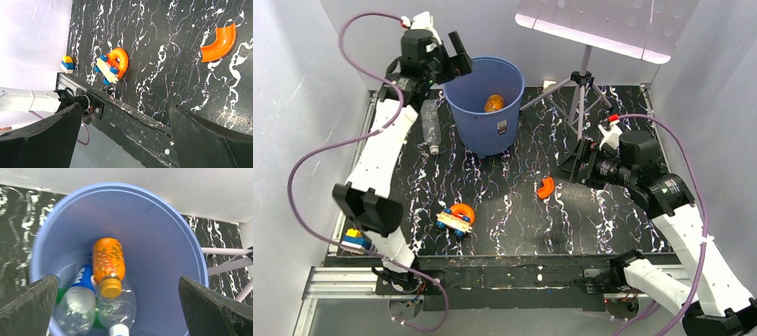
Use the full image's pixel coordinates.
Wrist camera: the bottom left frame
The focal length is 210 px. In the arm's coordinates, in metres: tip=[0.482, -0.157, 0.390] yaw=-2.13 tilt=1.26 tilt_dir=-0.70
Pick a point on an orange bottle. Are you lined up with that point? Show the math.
Orange bottle: pixel (109, 262)
Where the gripper would land, going straight down: (65, 307)
Gap right in the image ≈ 0.077 m
Gap up in the image ≈ 0.090 m
Image right, in the arm's axes = (cos(yaw), sin(yaw)) = (cos(-2.13), sin(-2.13)) = (-0.531, -0.848)
Image up, in the arm's axes = (-sin(yaw), cos(yaw)) = (0.848, -0.531)
Move = gap right × image right + gap up × image up = 0.077 × (-0.531, -0.848) + 0.090 × (0.848, -0.531) = (0.035, -0.113) m
New position = tip + move = (0.482, -0.157) + (0.035, -0.113) = (0.517, -0.270) m
Length of the move = √(0.035² + (-0.113)²) = 0.118 m
Lined up (within 0.02 m)? 0.118 ≥ 0.02, so no
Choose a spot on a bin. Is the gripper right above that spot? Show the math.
Bin: pixel (166, 259)
Where the gripper would land, going straight down: (65, 307)
Gap right in the image ≈ 0.160 m
Gap up in the image ≈ 0.089 m
Image right, in the arm's axes = (cos(yaw), sin(yaw)) = (cos(-2.13), sin(-2.13)) = (-0.531, -0.848)
Image up, in the arm's axes = (-sin(yaw), cos(yaw)) = (0.848, -0.531)
Move = gap right × image right + gap up × image up = 0.160 × (-0.531, -0.848) + 0.089 × (0.848, -0.531) = (-0.009, -0.183) m
New position = tip + move = (0.482, -0.157) + (-0.009, -0.183) = (0.473, -0.340) m
Length of the move = √((-0.009)² + (-0.183)²) = 0.183 m
Lined up (within 0.02 m)? 0.183 ≥ 0.02, so no
